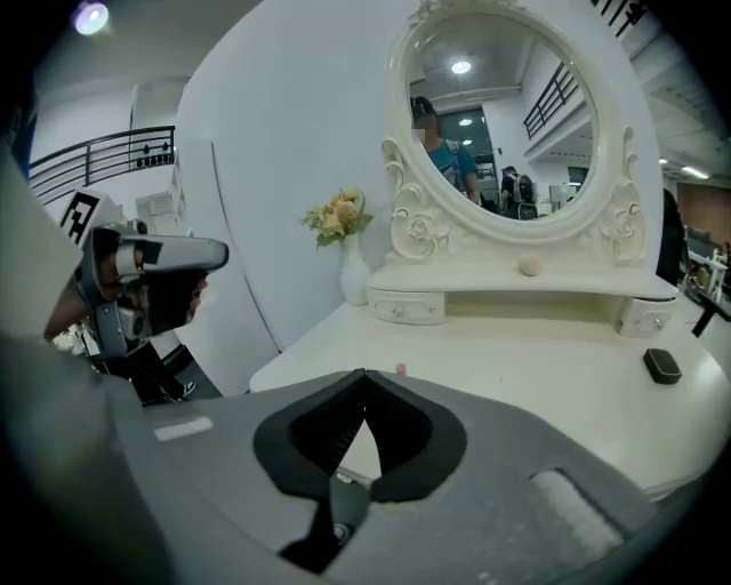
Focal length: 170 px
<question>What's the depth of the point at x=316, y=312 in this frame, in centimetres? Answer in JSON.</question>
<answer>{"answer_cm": 82.7}</answer>
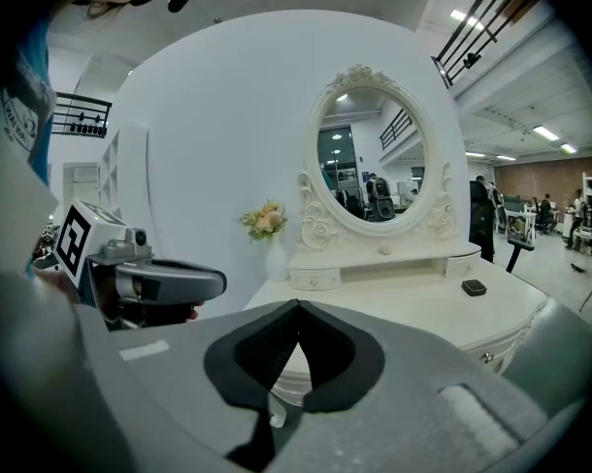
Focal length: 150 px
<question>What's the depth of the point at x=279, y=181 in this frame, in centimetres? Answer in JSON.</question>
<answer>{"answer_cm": 59.7}</answer>
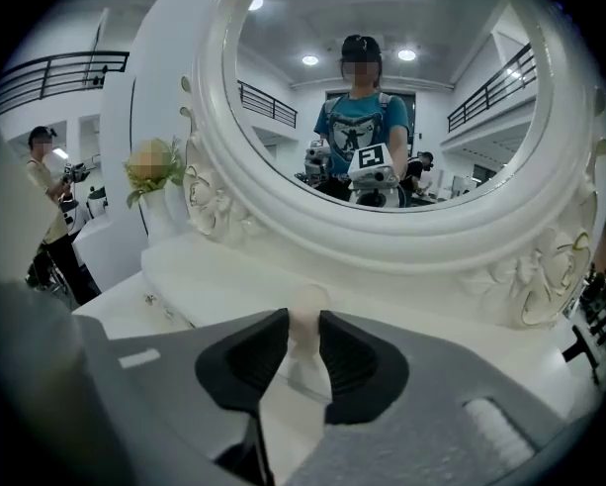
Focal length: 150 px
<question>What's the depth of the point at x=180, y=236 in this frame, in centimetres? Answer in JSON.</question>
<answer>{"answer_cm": 29.7}</answer>
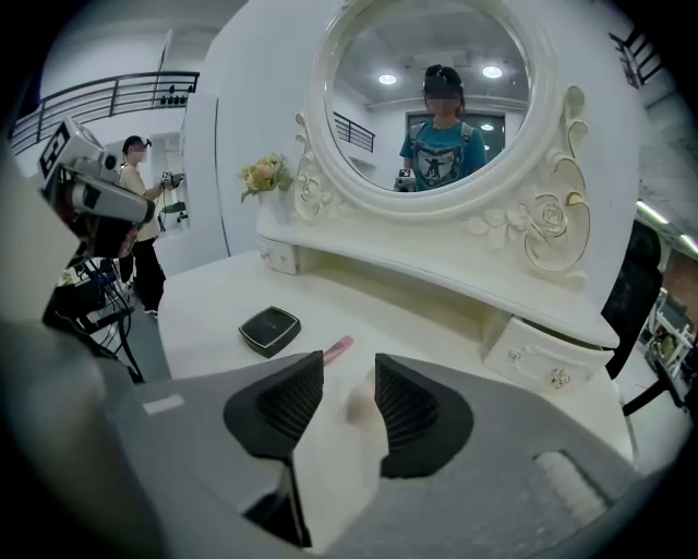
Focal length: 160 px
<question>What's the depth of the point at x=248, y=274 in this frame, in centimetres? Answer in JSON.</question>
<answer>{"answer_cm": 38.4}</answer>
